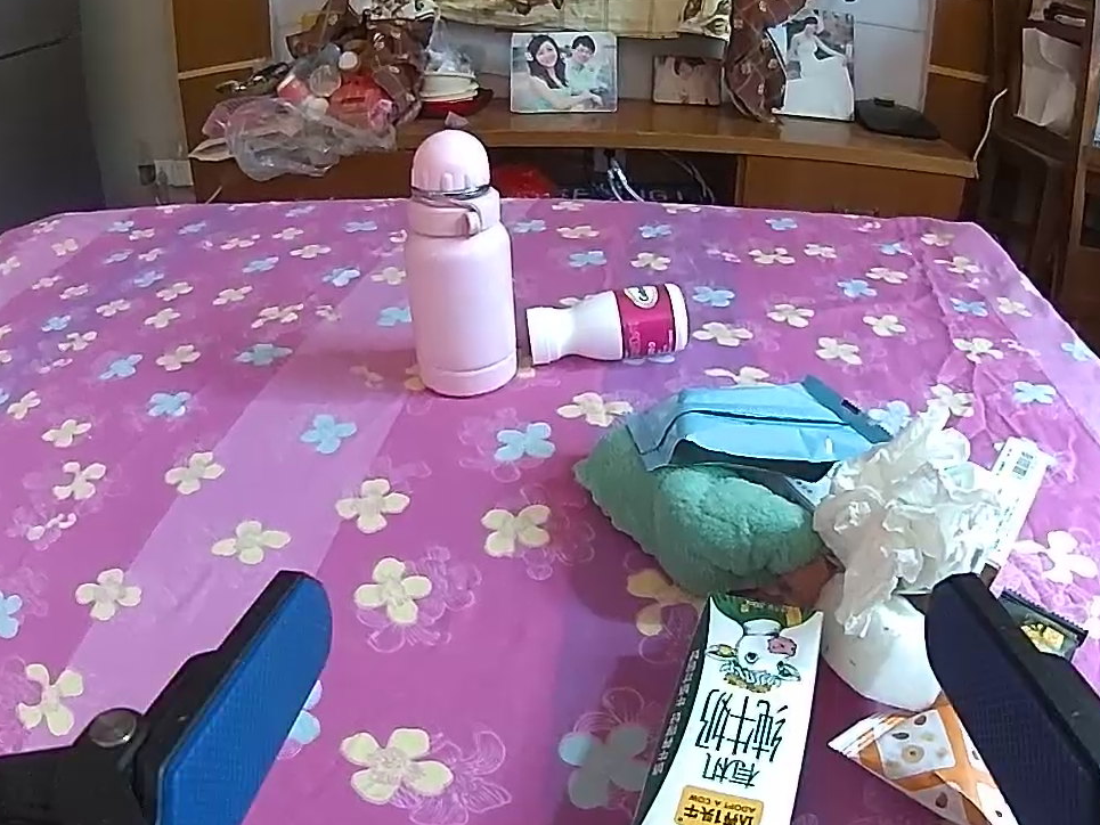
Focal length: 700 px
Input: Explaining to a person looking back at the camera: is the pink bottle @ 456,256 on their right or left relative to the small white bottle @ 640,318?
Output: right
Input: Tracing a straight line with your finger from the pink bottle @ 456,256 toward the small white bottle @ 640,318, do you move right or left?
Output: right
